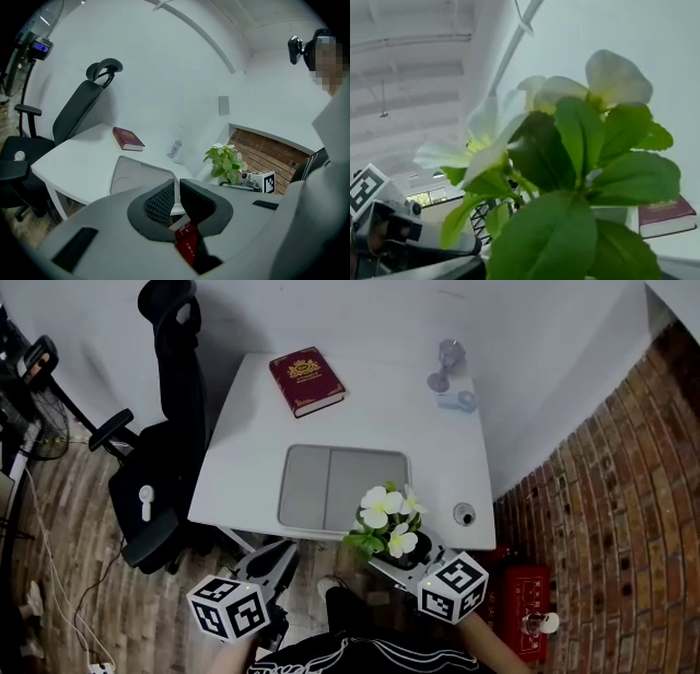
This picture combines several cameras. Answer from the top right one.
What's the depth to the spot at (436, 53)? Measure in metres. Round it. Just the number. 3.1
Is the spot at (541, 67) or the spot at (494, 79) the nearer one? spot at (541, 67)
I need the actual distance from the spot at (419, 191) to the spot at (495, 80), not the on-screen one. Measure in metres. Round it. Just the number. 5.2
Work out how far the spot at (669, 125) is from the camera's viewpoint. Measure in metres. Round it. Just the number. 0.5
Which is nearer in depth, the spot at (495, 80) or the spot at (547, 76)? spot at (547, 76)
